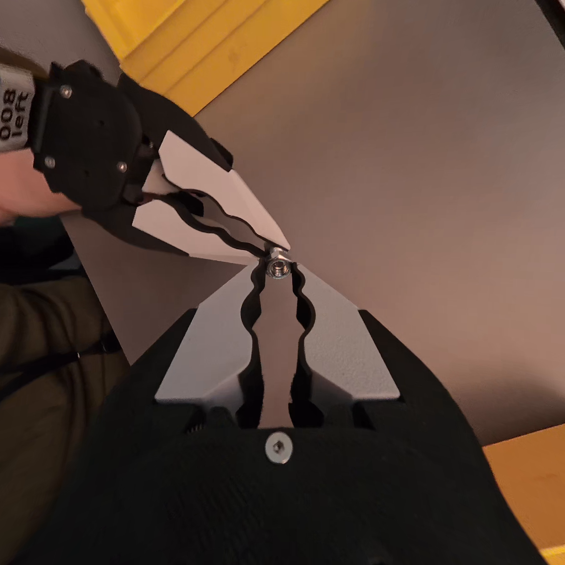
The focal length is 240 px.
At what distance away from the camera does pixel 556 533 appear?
153 mm

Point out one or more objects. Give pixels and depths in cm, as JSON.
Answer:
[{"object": "nut", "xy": [277, 270], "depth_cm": 15.1}]

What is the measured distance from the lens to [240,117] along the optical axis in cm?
28.0

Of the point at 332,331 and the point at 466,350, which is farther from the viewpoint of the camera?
the point at 466,350

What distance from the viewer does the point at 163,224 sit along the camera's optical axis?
157mm

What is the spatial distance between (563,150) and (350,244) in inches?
8.38

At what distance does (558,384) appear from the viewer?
23.3cm

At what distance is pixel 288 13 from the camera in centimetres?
24.2

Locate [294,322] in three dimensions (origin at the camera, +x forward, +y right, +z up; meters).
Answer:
(0.278, 0.014, -0.046)

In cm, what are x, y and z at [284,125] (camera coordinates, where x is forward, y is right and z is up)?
(27.2, 0.2, 18.0)

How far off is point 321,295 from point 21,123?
0.590 ft

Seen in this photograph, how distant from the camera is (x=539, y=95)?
0.746 feet

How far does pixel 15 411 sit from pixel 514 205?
57.2cm

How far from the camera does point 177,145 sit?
0.140m

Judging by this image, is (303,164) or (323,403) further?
(303,164)

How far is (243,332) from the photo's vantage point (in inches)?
3.26

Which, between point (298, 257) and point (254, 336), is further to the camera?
point (298, 257)

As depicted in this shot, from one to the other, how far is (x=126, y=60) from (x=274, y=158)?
0.149 meters
